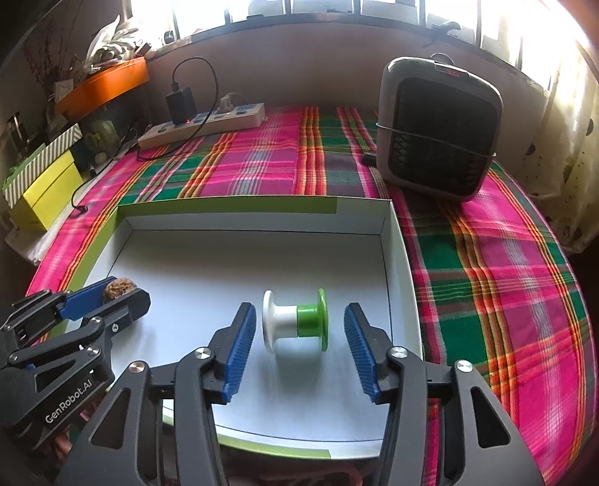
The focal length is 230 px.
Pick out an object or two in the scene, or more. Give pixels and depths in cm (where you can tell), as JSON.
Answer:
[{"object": "brown walnut", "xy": [119, 287], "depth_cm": 12.4}, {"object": "white tray", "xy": [397, 258], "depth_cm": 12.8}, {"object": "grey heater", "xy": [438, 129], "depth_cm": 14.5}, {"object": "plaid cloth", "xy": [505, 280]}, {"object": "white-and-green spool", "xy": [295, 321], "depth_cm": 10.8}, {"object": "power strip", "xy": [203, 125], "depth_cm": 32.7}]

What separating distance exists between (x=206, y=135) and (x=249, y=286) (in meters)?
0.320

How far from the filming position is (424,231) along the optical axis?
173mm

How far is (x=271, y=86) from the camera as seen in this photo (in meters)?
0.400

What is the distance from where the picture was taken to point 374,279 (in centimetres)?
14.6

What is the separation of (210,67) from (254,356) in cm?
55.8

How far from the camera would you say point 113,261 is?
0.166m

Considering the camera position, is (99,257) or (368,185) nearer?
(99,257)

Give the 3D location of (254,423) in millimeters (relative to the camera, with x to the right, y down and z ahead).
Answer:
(-23, 91, 95)

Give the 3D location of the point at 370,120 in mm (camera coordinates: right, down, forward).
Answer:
(128, -231, 346)

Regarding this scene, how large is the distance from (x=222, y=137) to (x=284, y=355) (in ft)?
1.101

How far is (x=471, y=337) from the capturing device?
0.374 ft

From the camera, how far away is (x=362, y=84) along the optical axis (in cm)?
36.9

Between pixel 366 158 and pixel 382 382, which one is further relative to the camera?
pixel 366 158

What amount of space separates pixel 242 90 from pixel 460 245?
50.2 centimetres

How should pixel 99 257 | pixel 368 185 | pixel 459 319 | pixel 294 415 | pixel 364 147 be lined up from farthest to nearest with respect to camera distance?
pixel 364 147 > pixel 368 185 > pixel 99 257 > pixel 459 319 > pixel 294 415

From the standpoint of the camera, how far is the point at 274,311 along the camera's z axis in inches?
4.37

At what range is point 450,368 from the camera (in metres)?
0.069
